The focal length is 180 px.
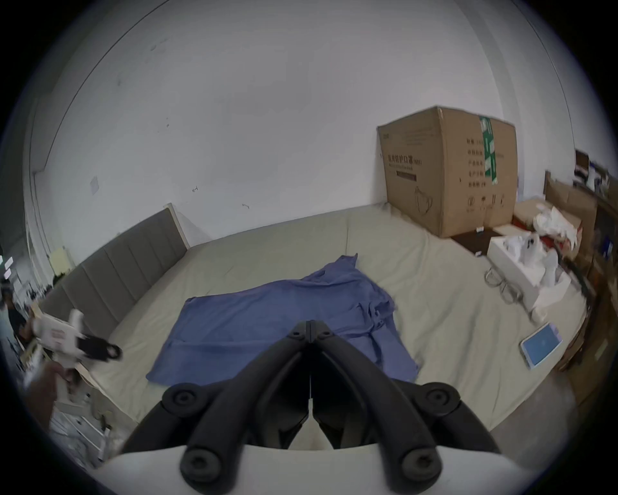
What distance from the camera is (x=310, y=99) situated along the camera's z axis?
846 millimetres

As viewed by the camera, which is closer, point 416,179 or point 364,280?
point 364,280

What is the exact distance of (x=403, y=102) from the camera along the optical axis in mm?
824

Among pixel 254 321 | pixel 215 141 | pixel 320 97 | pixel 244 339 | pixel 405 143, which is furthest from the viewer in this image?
pixel 215 141

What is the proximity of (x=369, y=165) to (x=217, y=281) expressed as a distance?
1062mm

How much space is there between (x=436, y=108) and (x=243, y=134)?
1015mm

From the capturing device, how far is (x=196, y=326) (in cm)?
46.4

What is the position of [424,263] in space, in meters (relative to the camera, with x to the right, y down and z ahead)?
(0.358, 0.050, 0.496)

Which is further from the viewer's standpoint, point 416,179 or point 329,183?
point 329,183

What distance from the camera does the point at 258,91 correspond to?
2.653ft

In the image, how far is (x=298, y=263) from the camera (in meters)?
0.671

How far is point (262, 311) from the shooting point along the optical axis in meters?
0.480

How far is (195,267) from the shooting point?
2.822 feet

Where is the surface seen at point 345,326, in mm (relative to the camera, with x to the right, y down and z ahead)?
(80, 174, 376)

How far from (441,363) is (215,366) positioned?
476 mm

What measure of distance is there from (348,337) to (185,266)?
3.281 ft

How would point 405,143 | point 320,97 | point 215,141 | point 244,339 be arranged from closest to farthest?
1. point 244,339
2. point 405,143
3. point 320,97
4. point 215,141

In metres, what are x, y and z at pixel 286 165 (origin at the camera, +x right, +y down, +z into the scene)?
(-0.137, -0.498, 1.039)

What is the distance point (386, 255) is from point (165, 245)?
4.263 ft

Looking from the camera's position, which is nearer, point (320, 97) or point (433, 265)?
point (433, 265)

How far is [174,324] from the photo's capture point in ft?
1.588

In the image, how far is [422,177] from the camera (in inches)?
25.12

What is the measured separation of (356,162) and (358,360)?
1154 mm
